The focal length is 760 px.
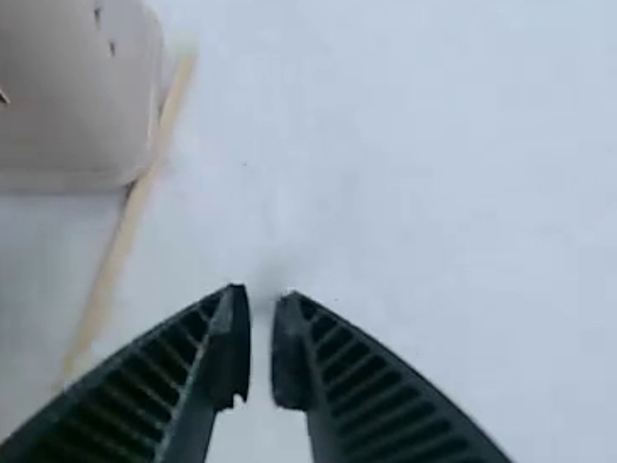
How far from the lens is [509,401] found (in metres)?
0.24

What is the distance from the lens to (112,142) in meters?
0.23

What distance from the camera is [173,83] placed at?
0.27 metres

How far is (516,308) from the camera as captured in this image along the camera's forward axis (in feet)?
0.82

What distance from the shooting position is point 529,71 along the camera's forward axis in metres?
0.27

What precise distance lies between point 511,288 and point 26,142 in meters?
0.16

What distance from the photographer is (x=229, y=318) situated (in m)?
0.13

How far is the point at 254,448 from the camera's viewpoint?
0.792ft

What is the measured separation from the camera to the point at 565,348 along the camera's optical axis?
0.25 meters

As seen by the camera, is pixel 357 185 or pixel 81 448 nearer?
pixel 81 448

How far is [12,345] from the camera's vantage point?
0.25 meters

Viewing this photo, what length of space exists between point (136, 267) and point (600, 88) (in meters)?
0.17

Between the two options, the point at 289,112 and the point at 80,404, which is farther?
the point at 289,112

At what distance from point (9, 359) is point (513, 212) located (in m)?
0.17

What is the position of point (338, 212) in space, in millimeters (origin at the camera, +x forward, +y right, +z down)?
(259, 10, -7)

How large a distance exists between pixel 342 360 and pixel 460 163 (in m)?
0.16

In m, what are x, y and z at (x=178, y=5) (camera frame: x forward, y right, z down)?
(0.277, -0.048, -0.082)

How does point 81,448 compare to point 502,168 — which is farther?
point 502,168

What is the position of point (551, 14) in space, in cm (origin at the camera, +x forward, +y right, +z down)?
(27.3, 8.7, -7.8)

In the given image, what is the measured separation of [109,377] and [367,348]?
0.04 meters

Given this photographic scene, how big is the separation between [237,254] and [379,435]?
0.16m
